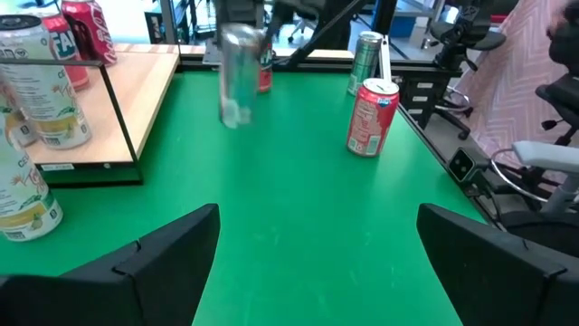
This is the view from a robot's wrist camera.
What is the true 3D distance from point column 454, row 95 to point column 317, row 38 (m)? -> approximately 2.109 meters
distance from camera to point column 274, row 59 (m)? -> approximately 0.768 meters
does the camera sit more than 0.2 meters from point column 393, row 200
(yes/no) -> yes
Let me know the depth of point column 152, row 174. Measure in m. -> approximately 0.437 meters
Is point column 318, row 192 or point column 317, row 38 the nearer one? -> point column 318, row 192
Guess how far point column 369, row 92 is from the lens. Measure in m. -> approximately 0.446 meters
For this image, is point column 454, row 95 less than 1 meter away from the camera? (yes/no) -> no
